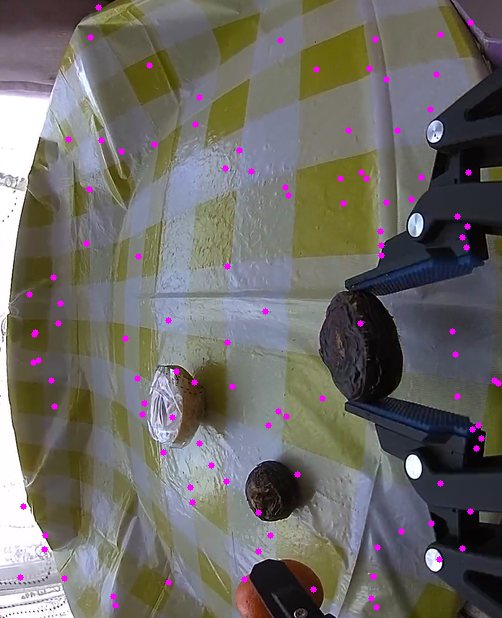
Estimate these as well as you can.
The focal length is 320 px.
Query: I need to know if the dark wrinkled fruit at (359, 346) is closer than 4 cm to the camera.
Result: no
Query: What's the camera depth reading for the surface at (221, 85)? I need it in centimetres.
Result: 25.7 cm
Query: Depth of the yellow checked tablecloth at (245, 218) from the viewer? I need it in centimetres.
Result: 21.7 cm
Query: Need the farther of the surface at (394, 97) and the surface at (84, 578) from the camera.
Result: the surface at (84, 578)
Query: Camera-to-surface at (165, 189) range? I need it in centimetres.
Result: 32.0 cm
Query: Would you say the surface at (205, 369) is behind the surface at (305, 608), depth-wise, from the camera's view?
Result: yes
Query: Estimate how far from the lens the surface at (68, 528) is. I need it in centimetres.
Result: 42.4 cm
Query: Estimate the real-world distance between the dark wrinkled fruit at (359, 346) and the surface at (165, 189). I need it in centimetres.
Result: 29.3 cm
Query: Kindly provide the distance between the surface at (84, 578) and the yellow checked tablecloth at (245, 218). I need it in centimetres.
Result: 60.6 cm
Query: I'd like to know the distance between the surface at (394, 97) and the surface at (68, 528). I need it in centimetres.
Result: 73.9 cm
